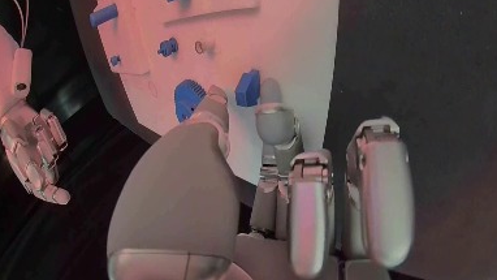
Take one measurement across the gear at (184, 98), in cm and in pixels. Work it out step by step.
True size ≈ 4.1 cm
Edge pixels: (175, 112), (197, 82)
Size in pixels = sqrt((197 - 175)^2 + (112 - 82)^2) = 37 px
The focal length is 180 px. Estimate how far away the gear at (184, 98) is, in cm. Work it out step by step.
Distance = focal length * true size / size in pixels = 180 * 4.1 / 37 = 19.9 cm
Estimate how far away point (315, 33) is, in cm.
10.2
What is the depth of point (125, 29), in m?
0.196
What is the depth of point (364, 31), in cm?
8.7
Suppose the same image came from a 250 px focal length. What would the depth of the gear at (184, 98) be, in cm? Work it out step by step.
Distance = focal length * true size / size in pixels = 250 * 4.1 / 37 = 27.7 cm
